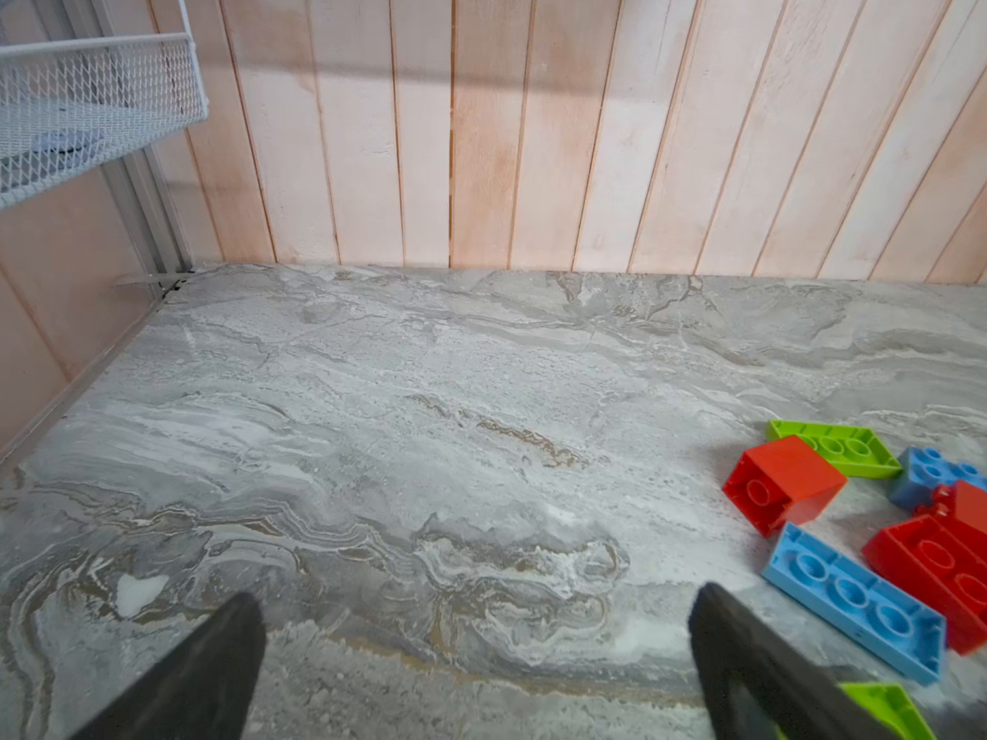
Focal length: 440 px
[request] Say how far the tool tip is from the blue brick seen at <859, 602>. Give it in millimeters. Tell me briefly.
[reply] Looks like 216 mm.
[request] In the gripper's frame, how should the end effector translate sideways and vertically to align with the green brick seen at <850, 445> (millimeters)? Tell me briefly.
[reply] Shift 239 mm right and 79 mm down.
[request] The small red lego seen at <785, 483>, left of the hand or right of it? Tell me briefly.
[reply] Right!
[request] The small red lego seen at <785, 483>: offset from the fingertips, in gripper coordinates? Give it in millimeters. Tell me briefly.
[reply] You'd move 160 mm right, 63 mm down and 109 mm forward.
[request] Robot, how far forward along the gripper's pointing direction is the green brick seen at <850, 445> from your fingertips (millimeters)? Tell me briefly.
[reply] 159 mm more.
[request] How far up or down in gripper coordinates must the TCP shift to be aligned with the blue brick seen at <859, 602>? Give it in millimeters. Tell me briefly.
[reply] Move 96 mm down.
